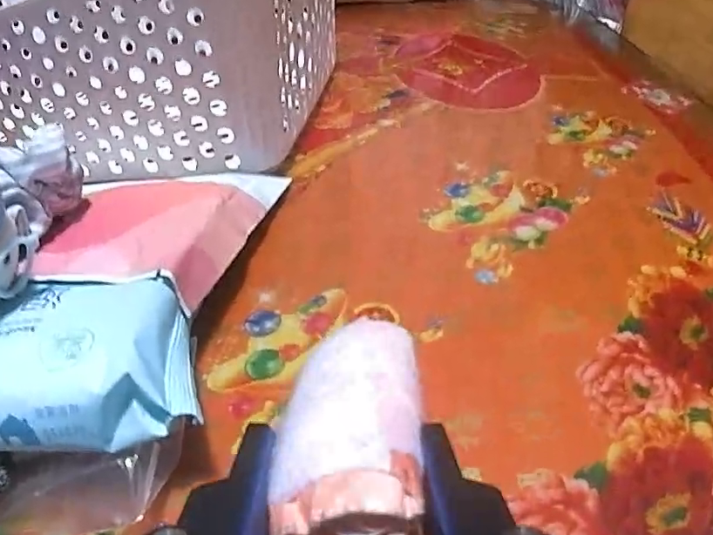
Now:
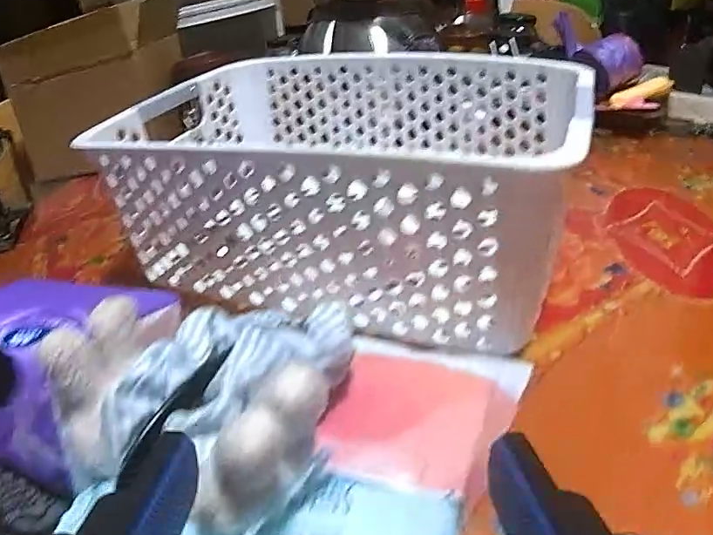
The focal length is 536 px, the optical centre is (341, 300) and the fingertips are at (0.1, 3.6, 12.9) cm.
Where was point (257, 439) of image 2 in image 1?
out of view
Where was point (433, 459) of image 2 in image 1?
[149, 248]
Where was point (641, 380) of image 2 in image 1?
[419, 177]
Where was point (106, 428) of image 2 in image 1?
out of view
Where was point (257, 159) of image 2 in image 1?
out of view
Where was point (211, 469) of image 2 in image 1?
out of view
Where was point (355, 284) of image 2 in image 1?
[96, 128]
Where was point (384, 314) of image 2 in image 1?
[132, 154]
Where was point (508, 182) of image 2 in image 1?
out of view
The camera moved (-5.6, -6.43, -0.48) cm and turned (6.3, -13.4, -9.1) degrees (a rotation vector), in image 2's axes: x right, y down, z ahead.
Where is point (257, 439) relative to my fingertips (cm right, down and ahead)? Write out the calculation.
Match in image 1: out of view, so can't triangulate
Depth by eye: about 12.7 cm
Right of the camera = (x - centre x) * depth / focal length = (257 - 341) * 12.7 / 536 = -2.0 cm
Down from the camera = (y - centre y) * depth / focal length = (439 - 300) * 12.7 / 536 = 3.3 cm
From the fingertips = (right, down, depth) - fingertips = (-2.0, 3.3, 12.7) - (0.1, 3.6, 12.9) = (-2.1, -0.3, -0.2) cm
Between the fingers? maybe
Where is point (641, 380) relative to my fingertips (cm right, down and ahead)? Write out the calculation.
Match in image 1: (419, 177)
Lens distortion: too large to triangulate
Depth by eye: about 25.6 cm
Right of the camera: about 16.3 cm
Down from the camera: about 4.4 cm
From the fingertips = (right, down, depth) - fingertips = (16.3, 4.4, 25.6) - (0.1, 3.6, 12.9) = (16.2, 0.8, 12.7) cm
Between the fingers? no
